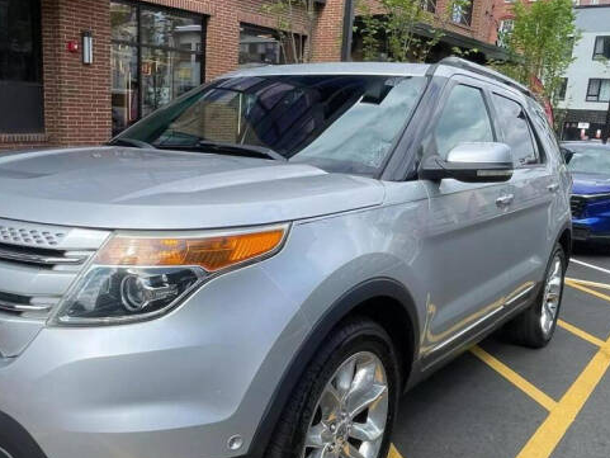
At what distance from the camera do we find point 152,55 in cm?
1204

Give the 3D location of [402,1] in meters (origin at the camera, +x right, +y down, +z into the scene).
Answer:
(1.45, -3.40, 9.83)

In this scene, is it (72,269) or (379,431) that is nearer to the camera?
(72,269)

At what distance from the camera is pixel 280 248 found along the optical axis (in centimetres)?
199

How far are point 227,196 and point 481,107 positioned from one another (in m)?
2.11

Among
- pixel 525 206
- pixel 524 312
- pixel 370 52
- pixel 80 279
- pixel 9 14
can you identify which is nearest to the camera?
pixel 80 279

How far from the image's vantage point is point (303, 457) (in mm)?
2146

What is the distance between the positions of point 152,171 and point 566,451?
2.58m

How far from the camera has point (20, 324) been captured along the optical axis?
1744 millimetres

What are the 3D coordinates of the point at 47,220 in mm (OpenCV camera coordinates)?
(-752, -26, 1810)

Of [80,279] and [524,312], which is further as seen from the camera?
[524,312]

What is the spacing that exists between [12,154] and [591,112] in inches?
2178

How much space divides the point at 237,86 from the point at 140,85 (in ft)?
29.6

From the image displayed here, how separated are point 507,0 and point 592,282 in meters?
52.5

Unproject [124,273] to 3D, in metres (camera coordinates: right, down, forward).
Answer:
(-0.50, 0.12, 1.74)

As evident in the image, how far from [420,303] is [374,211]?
54 cm

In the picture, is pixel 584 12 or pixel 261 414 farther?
pixel 584 12

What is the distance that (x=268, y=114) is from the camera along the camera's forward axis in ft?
10.4

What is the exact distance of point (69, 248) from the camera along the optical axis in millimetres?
1765

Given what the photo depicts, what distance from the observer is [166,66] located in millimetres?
12404

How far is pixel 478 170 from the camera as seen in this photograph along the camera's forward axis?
2.70m

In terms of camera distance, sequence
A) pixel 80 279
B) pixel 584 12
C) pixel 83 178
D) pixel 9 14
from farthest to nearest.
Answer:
pixel 584 12 → pixel 9 14 → pixel 83 178 → pixel 80 279

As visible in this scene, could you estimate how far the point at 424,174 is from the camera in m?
2.75
